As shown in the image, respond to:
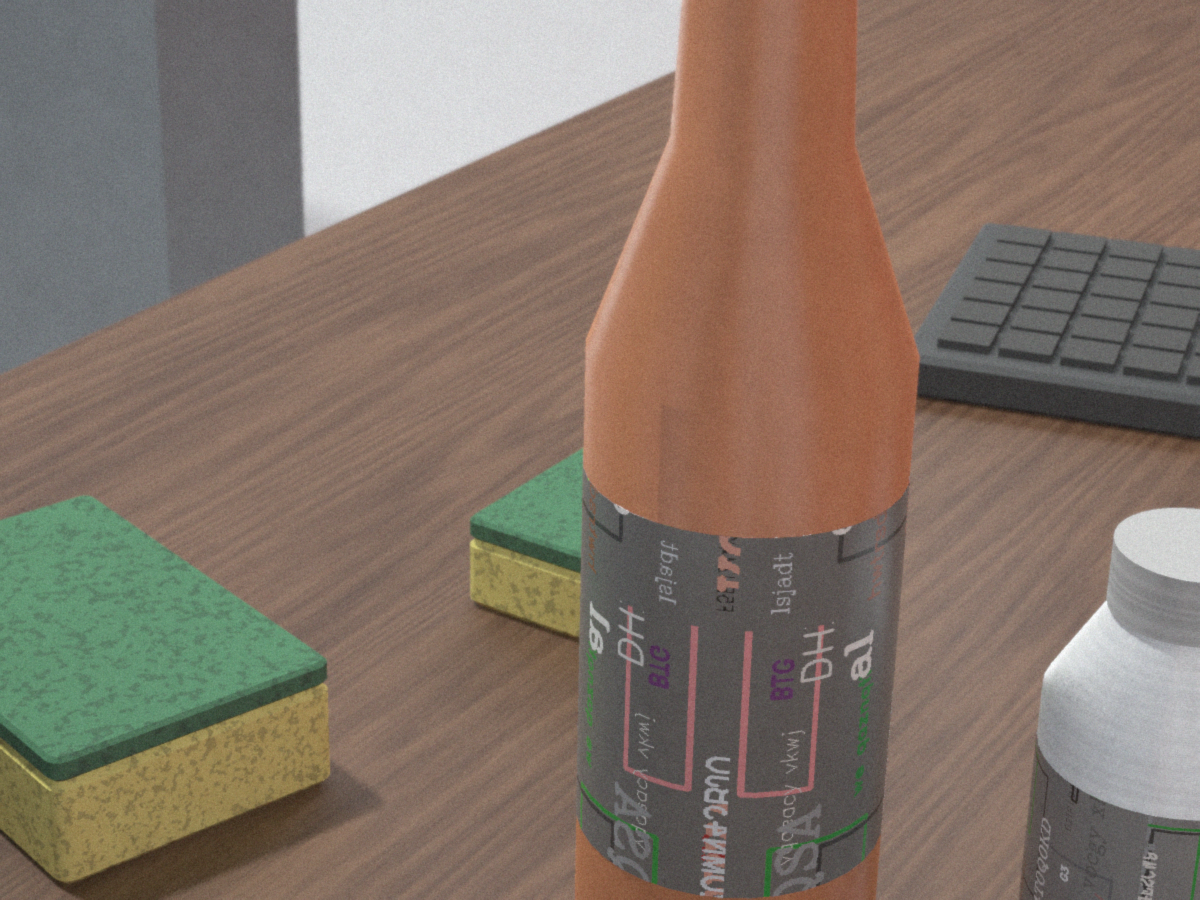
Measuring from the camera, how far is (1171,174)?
0.979 meters

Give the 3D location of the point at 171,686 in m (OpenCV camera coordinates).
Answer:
(-0.093, 0.051, 0.549)

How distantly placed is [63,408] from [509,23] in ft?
11.423

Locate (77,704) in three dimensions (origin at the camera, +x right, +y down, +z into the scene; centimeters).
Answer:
(-11.2, 5.5, 54.1)

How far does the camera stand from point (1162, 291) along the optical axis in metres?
0.818

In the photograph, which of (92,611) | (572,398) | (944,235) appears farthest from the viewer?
(944,235)

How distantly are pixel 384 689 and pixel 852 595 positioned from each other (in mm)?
194

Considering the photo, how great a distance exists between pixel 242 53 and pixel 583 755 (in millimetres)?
1856

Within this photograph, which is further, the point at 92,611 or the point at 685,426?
the point at 92,611

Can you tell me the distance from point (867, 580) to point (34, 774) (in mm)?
190

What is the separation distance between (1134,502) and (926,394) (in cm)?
8.6

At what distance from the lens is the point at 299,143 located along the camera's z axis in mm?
2364

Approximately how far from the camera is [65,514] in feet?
2.042

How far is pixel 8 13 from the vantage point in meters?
2.244

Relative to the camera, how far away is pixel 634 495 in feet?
1.451

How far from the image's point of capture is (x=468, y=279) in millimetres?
861

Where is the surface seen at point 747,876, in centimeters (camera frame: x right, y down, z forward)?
(2.7, 7.9, 46.6)

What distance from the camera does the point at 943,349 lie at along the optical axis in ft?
2.551

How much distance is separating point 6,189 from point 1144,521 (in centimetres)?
198.5

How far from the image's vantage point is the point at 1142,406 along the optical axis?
2.474 feet

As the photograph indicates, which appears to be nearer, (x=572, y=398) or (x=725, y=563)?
(x=725, y=563)

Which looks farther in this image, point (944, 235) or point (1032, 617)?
point (944, 235)

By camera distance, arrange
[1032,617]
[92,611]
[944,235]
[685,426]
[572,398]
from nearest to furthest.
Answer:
[685,426]
[92,611]
[1032,617]
[572,398]
[944,235]
